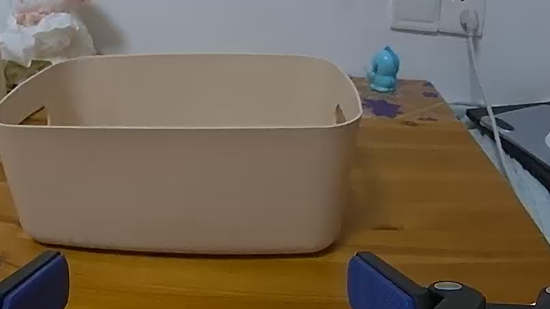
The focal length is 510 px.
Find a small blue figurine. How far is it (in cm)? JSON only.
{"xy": [382, 73], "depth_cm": 75.9}
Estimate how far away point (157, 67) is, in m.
0.530
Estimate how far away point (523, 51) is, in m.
0.792
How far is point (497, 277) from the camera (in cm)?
35.2
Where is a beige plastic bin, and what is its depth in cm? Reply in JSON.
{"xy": [182, 152], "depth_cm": 34.5}
